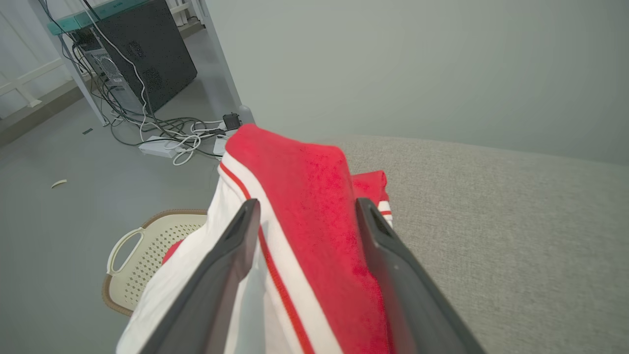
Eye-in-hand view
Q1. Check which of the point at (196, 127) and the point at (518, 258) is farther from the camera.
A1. the point at (196, 127)

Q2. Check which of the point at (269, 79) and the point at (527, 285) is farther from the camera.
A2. the point at (269, 79)

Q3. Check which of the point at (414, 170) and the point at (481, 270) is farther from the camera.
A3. the point at (414, 170)

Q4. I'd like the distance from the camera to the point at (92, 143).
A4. 1172 mm

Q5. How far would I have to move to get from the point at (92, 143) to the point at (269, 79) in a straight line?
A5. 1154 mm

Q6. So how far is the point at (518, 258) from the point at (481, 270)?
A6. 33 mm

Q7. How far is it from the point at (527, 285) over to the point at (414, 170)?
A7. 142 mm

